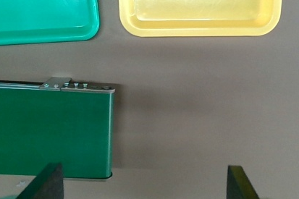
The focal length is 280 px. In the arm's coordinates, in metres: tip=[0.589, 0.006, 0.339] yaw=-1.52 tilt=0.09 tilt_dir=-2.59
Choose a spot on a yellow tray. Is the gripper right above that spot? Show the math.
Yellow tray: at (200, 28)
Spot straight below the gripper: (150, 66)
Error right in the picture ≈ 0.085 m
Error up in the picture ≈ 0.067 m
Picture right, in the arm's axes = (cos(yaw), sin(yaw)) = (cos(-1.52), sin(-1.52)) = (0.051, -0.999)
Picture up, in the arm's axes = (-sin(yaw), cos(yaw)) = (0.999, 0.051)
Move = error right × picture right + error up × picture up = 0.085 × (0.051, -0.999) + 0.067 × (0.999, 0.051) = (0.071, -0.081) m
Goal = tip + move = (0.589, 0.006) + (0.071, -0.081) = (0.660, -0.075) m
Length of the move = √(0.071² + (-0.081)²) = 0.108 m
Lined up (within 0.02 m)? 0.108 ≥ 0.02, so no
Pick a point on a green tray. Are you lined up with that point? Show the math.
Green tray: at (13, 36)
Spot straight below the gripper: (150, 66)
Error right in the picture ≈ -0.225 m
Error up in the picture ≈ 0.058 m
Picture right, in the arm's axes = (cos(yaw), sin(yaw)) = (cos(-1.52), sin(-1.52)) = (0.051, -0.999)
Picture up, in the arm's axes = (-sin(yaw), cos(yaw)) = (0.999, 0.051)
Move = error right × picture right + error up × picture up = -0.225 × (0.051, -0.999) + 0.058 × (0.999, 0.051) = (0.046, 0.228) m
Goal = tip + move = (0.589, 0.006) + (0.046, 0.228) = (0.635, 0.234) m
Length of the move = √(0.046² + 0.228²) = 0.233 m
Lined up (within 0.02 m)? 0.233 ≥ 0.02, so no
